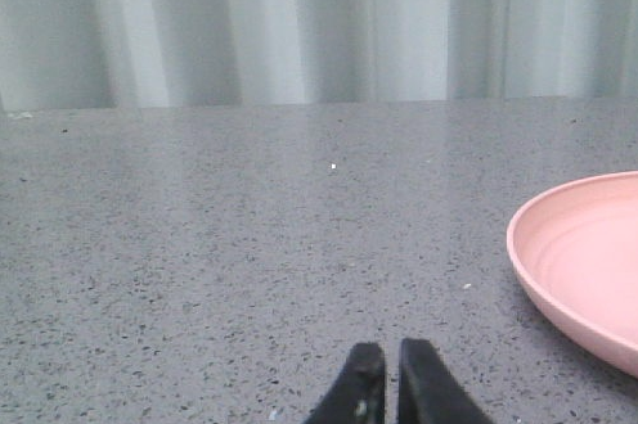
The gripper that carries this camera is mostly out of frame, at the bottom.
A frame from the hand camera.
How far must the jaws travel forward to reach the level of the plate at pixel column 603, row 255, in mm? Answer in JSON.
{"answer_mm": 208}

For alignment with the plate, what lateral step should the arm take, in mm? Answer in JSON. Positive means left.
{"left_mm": -115}

